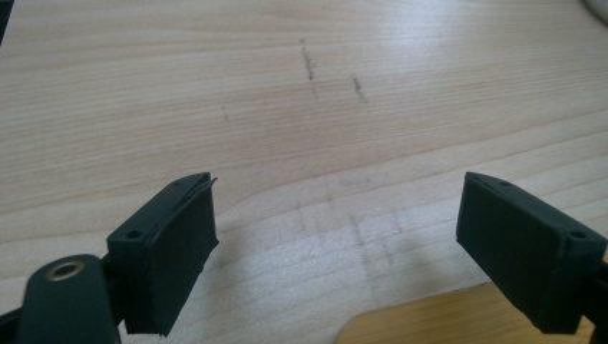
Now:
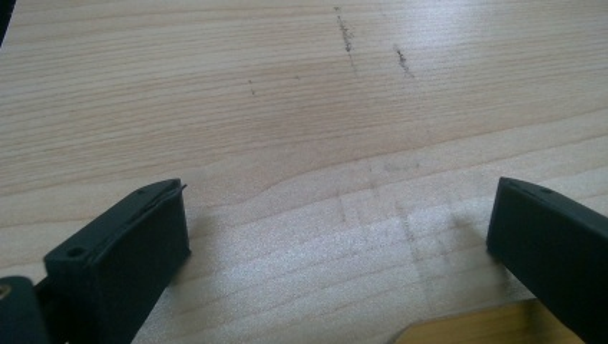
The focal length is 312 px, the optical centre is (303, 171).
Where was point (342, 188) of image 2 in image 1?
[302, 201]
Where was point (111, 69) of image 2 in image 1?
[96, 97]
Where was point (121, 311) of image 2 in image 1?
on the gripper
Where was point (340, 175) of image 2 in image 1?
[301, 190]
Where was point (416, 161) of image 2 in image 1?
[367, 176]
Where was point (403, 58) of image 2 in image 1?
[359, 85]
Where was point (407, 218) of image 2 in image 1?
[358, 226]
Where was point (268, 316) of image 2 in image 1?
[237, 313]
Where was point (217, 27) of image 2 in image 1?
[194, 58]
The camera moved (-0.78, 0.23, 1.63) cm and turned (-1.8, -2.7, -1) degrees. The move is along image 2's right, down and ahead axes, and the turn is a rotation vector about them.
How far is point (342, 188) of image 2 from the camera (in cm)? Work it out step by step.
In image 1: (302, 201)
Lens distortion: small
Corrected for the turn = (302, 201) rotated by (1.8, 2.7, 1) degrees = (316, 191)
Parallax in x = 316 - 342 = -26 px
Pixels from centre = 316 - 303 = 13 px
Depth = (focal length * move right - pixels from centre * move ahead) / parallax = (312 * (-0.78) - 13 * 1.63) / (-26) = (-243.36 - 21.19) / (-26) = -264.55 / (-26) = 10.2 cm
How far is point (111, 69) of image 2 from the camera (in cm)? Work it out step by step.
In image 1: (96, 97)
Lens distortion: small
Corrected for the turn = (96, 97) rotated by (1.8, 2.7, 1) degrees = (116, 85)
Parallax in y = 85 - 69 = 16 px
Pixels from centre = 85 - 171 = -86 px
Depth = (focal length * move down - pixels from centre * move ahead) / parallax = (312 * 0.23 - (-86) * 1.63) / 16 = (71.76 - (-140.18)) / 16 = 211.94 / 16 = 13.2 cm
